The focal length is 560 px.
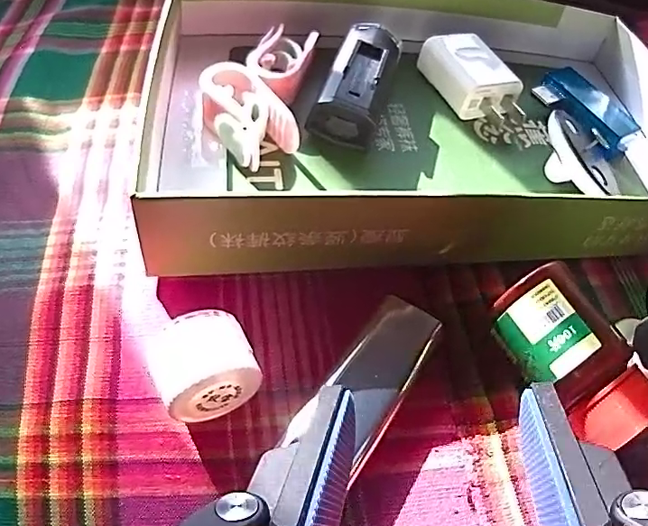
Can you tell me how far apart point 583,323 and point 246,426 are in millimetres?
96

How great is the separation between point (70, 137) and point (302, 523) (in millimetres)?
182

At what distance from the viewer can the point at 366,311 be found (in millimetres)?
173

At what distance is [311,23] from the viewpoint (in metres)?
0.253

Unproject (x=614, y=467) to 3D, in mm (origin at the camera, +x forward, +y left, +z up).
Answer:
(83, -49, -37)

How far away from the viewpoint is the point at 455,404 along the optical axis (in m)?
0.157

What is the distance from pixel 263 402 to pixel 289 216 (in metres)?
0.052

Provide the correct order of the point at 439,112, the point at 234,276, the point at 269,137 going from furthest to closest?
the point at 439,112 > the point at 269,137 > the point at 234,276

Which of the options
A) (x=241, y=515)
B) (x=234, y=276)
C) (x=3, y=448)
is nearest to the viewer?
(x=241, y=515)

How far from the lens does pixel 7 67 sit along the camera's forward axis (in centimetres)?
22.7

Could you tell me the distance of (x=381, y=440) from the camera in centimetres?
14.8

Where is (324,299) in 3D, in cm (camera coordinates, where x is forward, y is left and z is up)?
(17.4, 0.0, -1.2)

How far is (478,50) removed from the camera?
0.237 meters

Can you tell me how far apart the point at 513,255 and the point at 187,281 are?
11.0 cm

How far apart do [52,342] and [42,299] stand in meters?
0.016

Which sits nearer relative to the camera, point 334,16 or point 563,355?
point 563,355

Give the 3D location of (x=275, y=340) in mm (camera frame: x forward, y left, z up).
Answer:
(164, 15, -23)

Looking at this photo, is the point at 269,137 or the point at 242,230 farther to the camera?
the point at 269,137

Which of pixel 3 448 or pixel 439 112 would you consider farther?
pixel 439 112

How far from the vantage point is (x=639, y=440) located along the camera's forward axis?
15.2 centimetres

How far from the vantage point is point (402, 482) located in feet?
0.464

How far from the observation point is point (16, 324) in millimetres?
156

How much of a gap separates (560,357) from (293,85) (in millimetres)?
146
